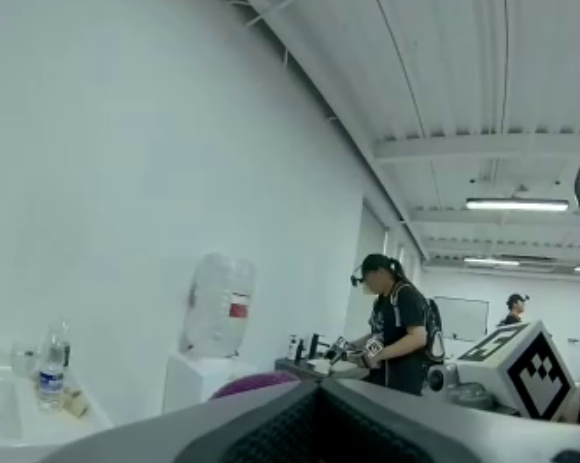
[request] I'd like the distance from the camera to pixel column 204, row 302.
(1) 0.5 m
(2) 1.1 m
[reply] (2) 1.1 m
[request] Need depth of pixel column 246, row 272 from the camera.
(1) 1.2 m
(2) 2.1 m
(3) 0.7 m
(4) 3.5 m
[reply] (1) 1.2 m
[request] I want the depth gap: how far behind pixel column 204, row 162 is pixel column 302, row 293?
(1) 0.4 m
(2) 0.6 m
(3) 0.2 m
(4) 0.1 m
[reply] (2) 0.6 m
